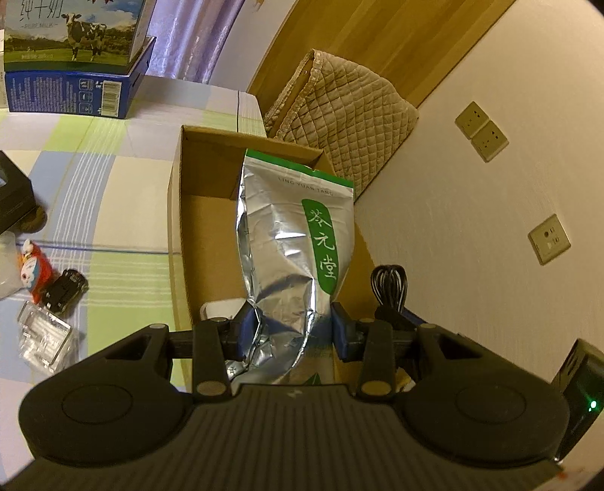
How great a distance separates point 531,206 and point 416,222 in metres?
0.345

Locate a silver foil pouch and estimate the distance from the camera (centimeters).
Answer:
(291,241), 13.5 centimeters

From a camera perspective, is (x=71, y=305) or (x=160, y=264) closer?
(x=71, y=305)

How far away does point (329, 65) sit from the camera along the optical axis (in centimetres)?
54.5

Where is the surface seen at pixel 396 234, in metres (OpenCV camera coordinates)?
(0.308, -0.015, 0.817)

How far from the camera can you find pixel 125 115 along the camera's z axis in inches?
15.98

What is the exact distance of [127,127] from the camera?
1.310 feet

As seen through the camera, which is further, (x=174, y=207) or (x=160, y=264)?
(x=160, y=264)

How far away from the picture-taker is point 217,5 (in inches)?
35.58

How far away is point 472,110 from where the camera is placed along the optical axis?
58.7 centimetres

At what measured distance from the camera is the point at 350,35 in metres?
0.524

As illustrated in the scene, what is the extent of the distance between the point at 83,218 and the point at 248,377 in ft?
1.062

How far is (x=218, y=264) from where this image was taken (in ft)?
1.195

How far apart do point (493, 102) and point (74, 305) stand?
91.9 cm

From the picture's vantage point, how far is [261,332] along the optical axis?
0.126 metres

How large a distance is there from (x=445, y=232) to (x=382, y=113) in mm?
363

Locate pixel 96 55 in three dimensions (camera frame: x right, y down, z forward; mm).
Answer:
(-310, -286, 284)

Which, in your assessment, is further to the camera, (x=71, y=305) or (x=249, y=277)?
(x=71, y=305)

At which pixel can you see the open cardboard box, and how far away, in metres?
(177, 211), 0.233 metres
